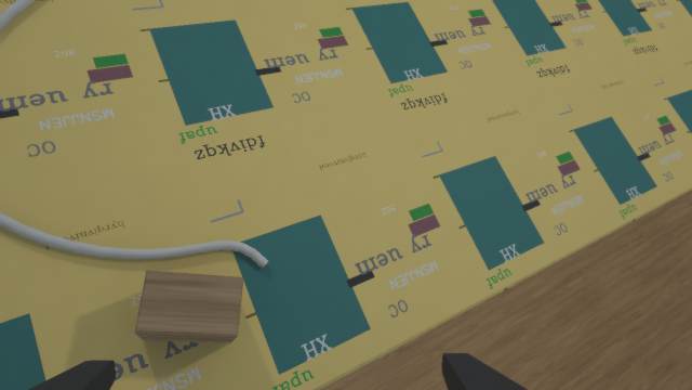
Q: Which of the spot at pixel (207, 256) or the block near (189, 308) is the shorter distance from the camera?
A: block near (189, 308)
Q: how far away is the spot at pixel (575, 223) from the camera in this shot
(Unit: centimeters)
A: 34.3
Q: distance camera the spot at pixel (612, 289)
(Unit: centimeters)
A: 150.1
Q: Kindly provide the distance between the block near (189, 308) and the spot at pixel (612, 289). (Unit: centimeters)
A: 167.2
Q: camera to the spot at pixel (261, 88) longer than camera to the spot at pixel (274, 309)? Yes or no?
A: Yes
Q: Would you say the spot at pixel (554, 63) sits under 69 cm away from the camera? Yes or no?
A: Yes
Q: What is the depth value of the spot at pixel (124, 248)? (Unit: centimeters)
A: 23.0
